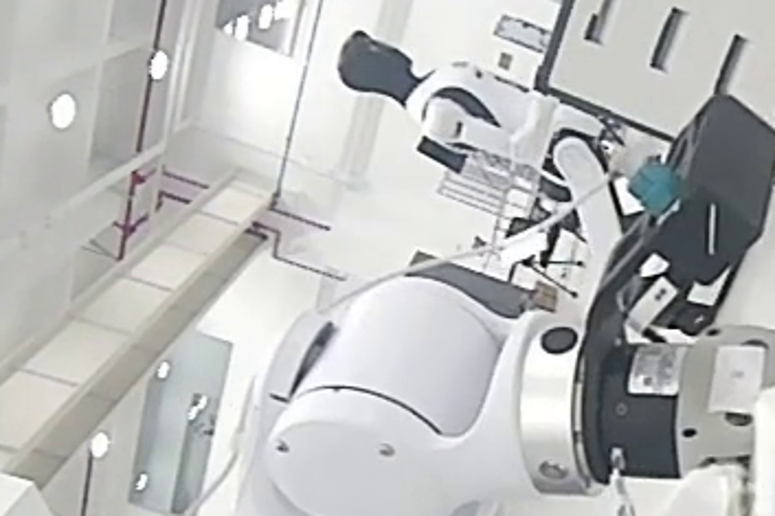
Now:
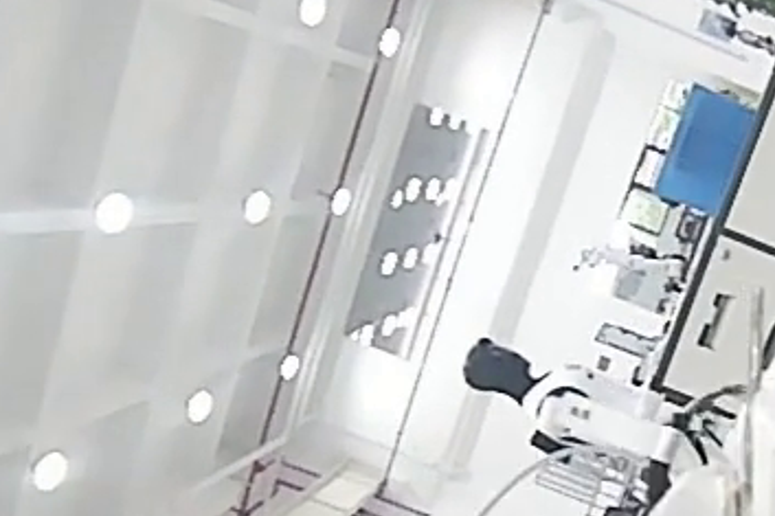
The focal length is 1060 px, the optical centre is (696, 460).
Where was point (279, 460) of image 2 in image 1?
[160, 169]
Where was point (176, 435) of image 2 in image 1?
[42, 144]
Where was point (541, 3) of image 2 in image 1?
out of view
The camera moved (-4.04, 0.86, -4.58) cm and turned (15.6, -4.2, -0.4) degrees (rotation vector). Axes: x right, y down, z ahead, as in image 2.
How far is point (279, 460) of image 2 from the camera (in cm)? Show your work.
Match in image 1: (160, 169)
Lens distortion: too large to triangulate
Depth ≈ 644.7 cm
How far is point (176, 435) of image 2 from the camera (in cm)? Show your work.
Match in image 1: (42, 144)
Lens distortion: too large to triangulate
Depth ≈ 550.8 cm
